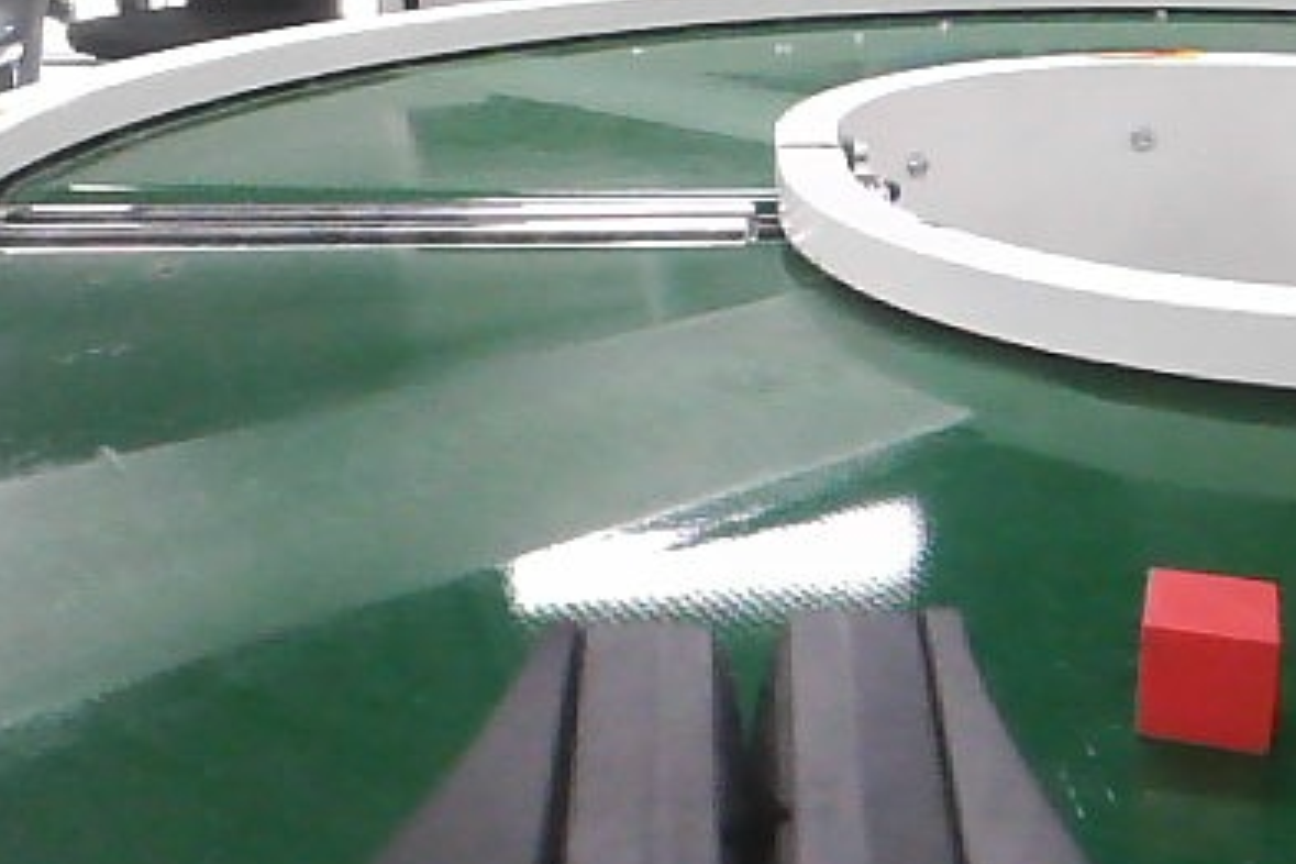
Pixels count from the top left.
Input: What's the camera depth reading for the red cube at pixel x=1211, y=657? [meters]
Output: 0.445
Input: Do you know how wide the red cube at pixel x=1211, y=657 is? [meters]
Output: 0.037
